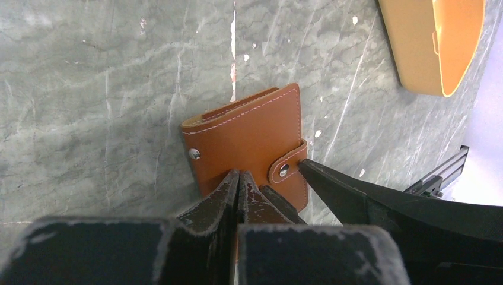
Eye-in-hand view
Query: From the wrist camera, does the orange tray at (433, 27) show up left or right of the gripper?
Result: right
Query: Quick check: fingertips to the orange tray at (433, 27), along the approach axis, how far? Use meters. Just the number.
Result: 0.114
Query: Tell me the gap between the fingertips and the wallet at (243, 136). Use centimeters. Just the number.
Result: 2.2
